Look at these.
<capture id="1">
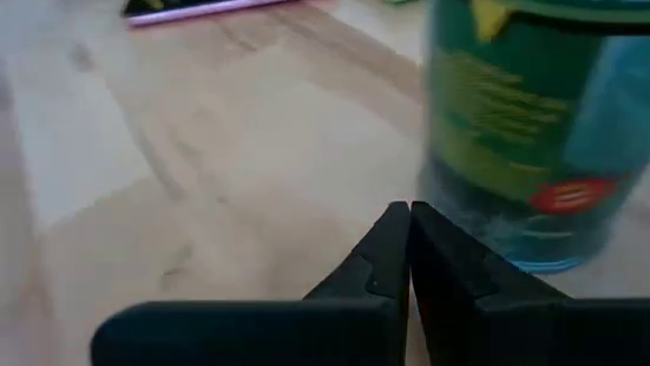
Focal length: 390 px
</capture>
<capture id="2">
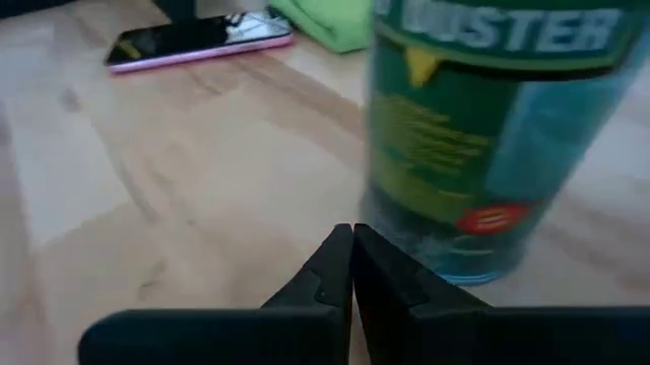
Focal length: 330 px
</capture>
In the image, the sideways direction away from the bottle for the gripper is left.
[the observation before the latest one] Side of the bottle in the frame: right.
